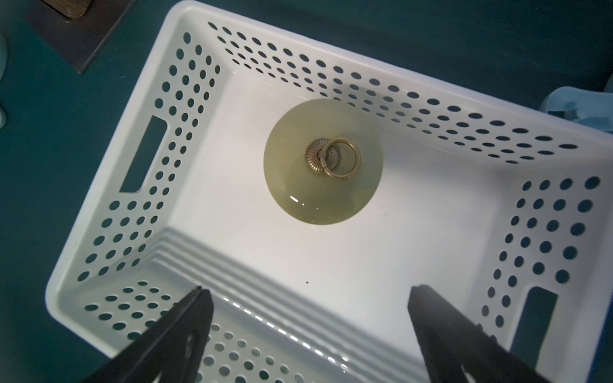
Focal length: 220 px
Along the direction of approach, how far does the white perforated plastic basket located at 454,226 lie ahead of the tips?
Something like 10.8 centimeters.
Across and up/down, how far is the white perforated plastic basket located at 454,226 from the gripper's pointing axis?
Go 14.3 centimeters to the right and 4.1 centimeters down.
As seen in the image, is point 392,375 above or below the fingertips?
Point 392,375 appears below the fingertips in the image.
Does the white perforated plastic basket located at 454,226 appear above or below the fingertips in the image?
In the image, the white perforated plastic basket located at 454,226 is above the fingertips.
